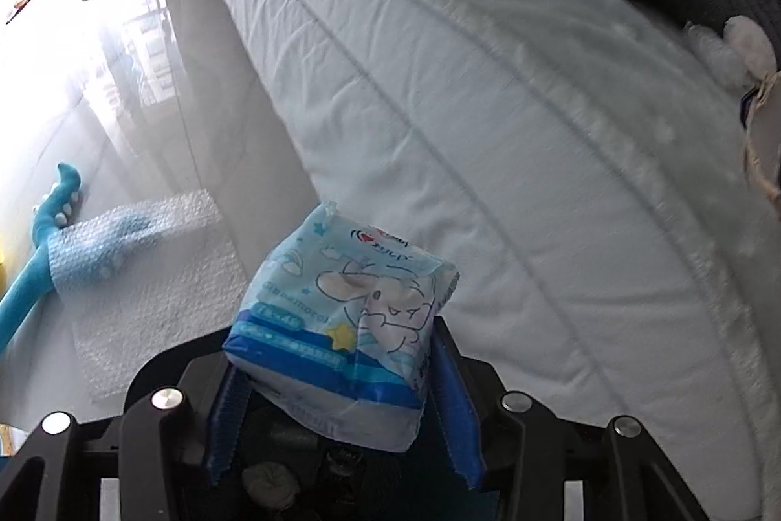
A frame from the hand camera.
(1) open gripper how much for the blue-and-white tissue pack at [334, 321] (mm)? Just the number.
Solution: 54
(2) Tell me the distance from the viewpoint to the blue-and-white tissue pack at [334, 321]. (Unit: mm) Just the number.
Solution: 101
